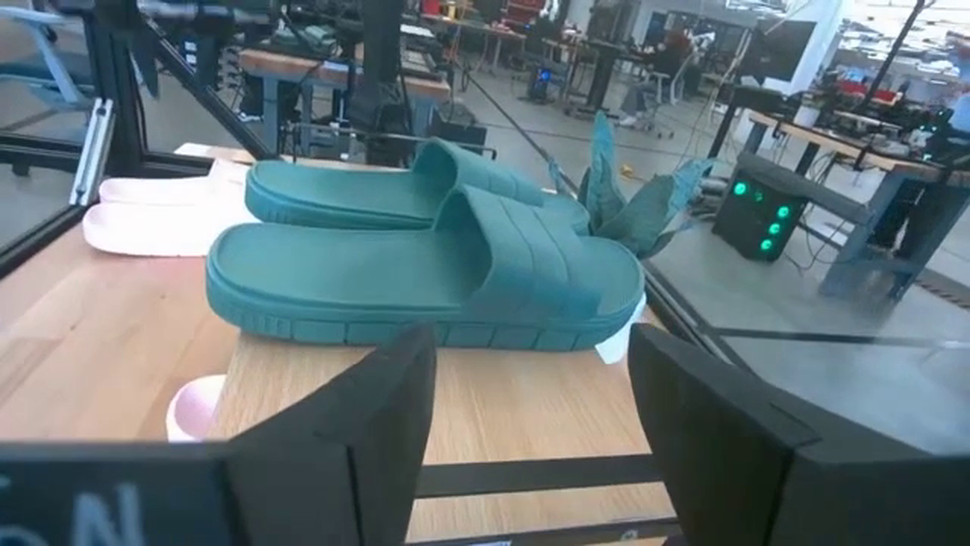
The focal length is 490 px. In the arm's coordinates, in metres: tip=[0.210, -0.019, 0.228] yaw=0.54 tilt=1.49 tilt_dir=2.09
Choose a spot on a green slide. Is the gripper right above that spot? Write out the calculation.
Green slide: pixel (297, 194)
Spot straight below the gripper: below the picture
Gap right in the picture ≈ -0.125 m
Gap up in the picture ≈ 0.221 m
Picture right, in the arm's axes = (cos(yaw), sin(yaw)) = (cos(0.54), sin(0.54)) = (0.858, 0.514)
Picture up, in the arm's axes = (-sin(yaw), cos(yaw)) = (-0.514, 0.858)
Move = gap right × picture right + gap up × picture up = -0.125 × (0.858, 0.514) + 0.221 × (-0.514, 0.858) = (-0.221, 0.125) m
New position = tip + move = (0.210, -0.019) + (-0.221, 0.125) = (-0.011, 0.106) m
Length of the move = √((-0.221)² + 0.125²) = 0.254 m
Lined up (within 0.02 m)? 0.254 ≥ 0.02, so no
